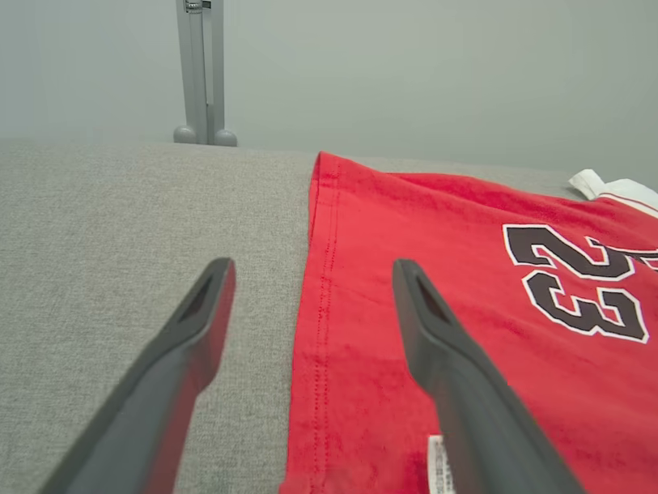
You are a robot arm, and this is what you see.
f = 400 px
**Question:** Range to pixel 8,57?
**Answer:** ~51.9 centimeters

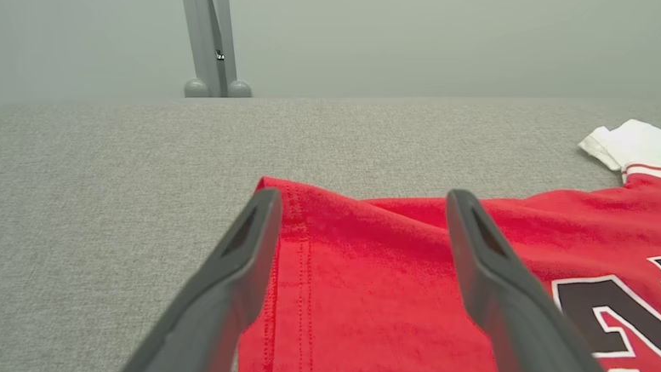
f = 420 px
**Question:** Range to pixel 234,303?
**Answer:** ~7.6 centimeters

